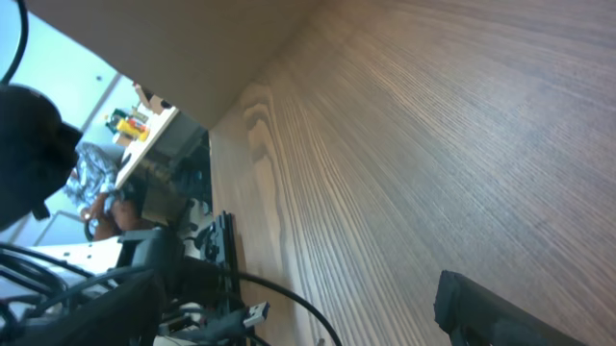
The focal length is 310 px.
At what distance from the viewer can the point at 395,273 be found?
0.312 m

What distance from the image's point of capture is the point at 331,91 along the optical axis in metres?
0.547

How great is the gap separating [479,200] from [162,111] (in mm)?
2178

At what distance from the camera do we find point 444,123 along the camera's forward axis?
0.350 metres

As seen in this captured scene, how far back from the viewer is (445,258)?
0.931 ft

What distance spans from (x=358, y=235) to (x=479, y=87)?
0.213 metres

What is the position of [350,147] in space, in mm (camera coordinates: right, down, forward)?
(65, -35, 444)

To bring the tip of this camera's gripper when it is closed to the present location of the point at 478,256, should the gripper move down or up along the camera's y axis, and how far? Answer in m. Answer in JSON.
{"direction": "down", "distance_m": 0.037}

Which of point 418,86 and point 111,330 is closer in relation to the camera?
point 111,330

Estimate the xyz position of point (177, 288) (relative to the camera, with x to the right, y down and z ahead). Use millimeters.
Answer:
(-170, 156, 416)

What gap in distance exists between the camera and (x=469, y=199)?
0.293 meters

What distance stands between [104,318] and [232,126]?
2.512 feet

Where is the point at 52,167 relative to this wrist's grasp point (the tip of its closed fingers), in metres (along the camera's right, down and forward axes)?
(-0.140, -0.037, 0.077)

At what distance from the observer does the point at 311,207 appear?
17.58 inches

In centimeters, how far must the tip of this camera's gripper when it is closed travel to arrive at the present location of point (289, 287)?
33.4

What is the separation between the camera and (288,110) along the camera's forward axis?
62.6 cm

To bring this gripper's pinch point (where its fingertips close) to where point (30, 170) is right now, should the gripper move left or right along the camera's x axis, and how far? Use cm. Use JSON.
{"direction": "left", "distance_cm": 14.8}

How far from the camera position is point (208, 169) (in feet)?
7.256

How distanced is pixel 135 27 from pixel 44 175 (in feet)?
2.262

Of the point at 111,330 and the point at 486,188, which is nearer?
the point at 111,330

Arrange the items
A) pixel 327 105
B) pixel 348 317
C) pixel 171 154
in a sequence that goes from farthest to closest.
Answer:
pixel 171 154, pixel 327 105, pixel 348 317

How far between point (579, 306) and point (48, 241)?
324.3 centimetres

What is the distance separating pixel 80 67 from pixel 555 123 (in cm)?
265.1

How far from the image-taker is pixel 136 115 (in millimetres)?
2307

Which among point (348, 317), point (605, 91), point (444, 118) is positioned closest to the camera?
point (605, 91)

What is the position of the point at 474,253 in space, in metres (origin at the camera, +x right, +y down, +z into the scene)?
(0.147, 0.070, 0.269)

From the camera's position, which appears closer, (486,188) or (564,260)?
(564,260)
